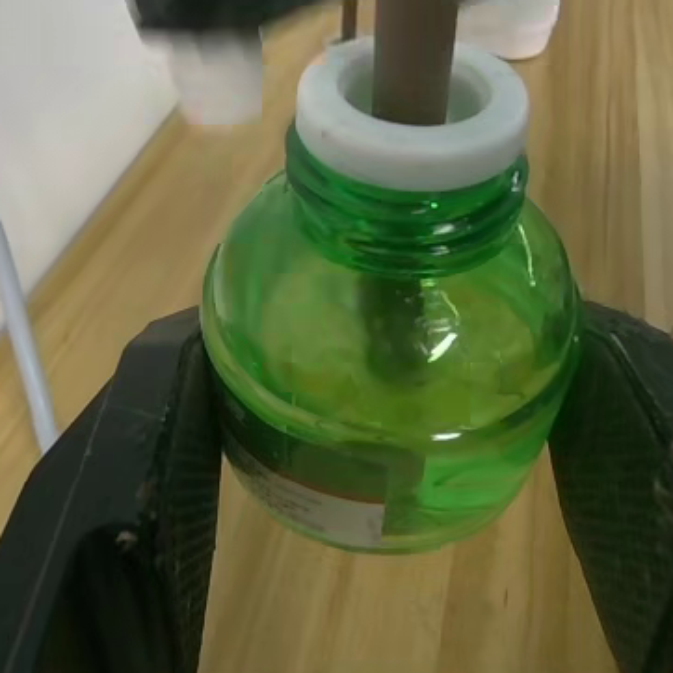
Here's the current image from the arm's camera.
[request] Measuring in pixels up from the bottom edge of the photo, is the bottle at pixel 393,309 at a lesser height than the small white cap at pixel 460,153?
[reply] Yes
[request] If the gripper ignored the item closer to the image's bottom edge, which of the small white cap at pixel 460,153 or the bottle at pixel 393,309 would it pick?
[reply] The small white cap
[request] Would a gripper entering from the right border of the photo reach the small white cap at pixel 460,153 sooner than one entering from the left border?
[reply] Yes
